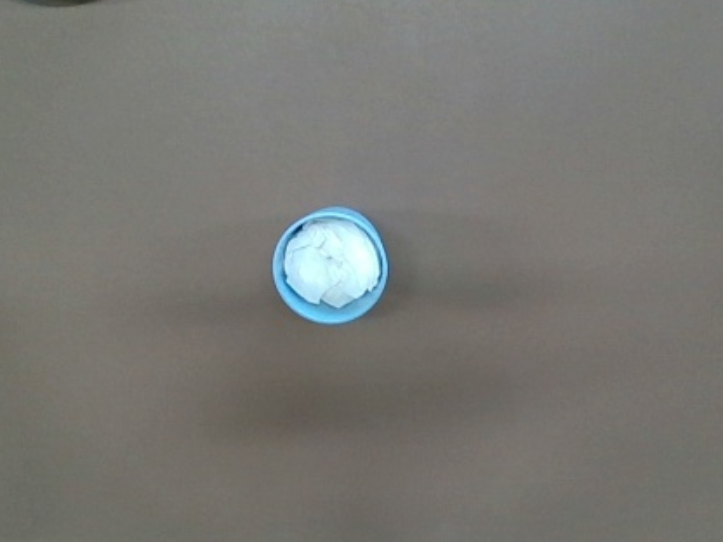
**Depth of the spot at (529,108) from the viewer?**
I'd estimate 53.7 centimeters.

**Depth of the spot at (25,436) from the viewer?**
I'd estimate 61.7 centimeters.

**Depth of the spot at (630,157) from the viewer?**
I'd estimate 54.3 centimeters.

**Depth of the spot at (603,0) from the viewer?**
I'd estimate 51.7 centimeters.

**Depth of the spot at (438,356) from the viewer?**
I'd estimate 58.7 centimeters.

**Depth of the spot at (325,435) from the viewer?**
I'd estimate 60.8 centimeters.

